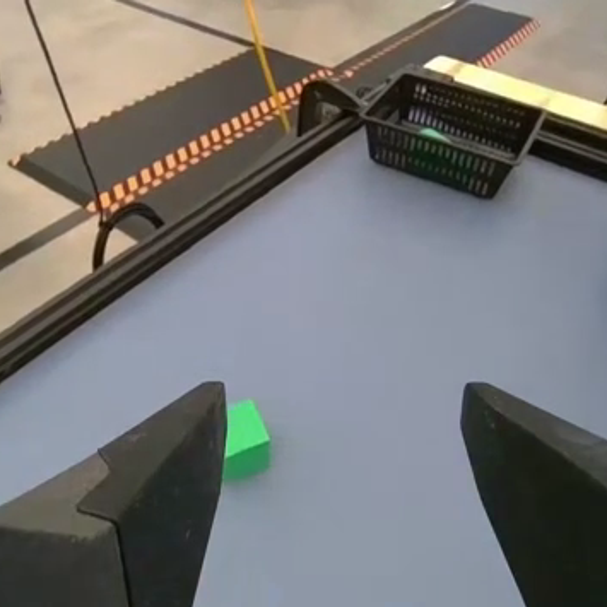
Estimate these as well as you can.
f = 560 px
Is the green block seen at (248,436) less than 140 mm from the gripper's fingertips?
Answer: no
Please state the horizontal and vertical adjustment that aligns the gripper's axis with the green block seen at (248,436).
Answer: left: 35 mm; down: 113 mm
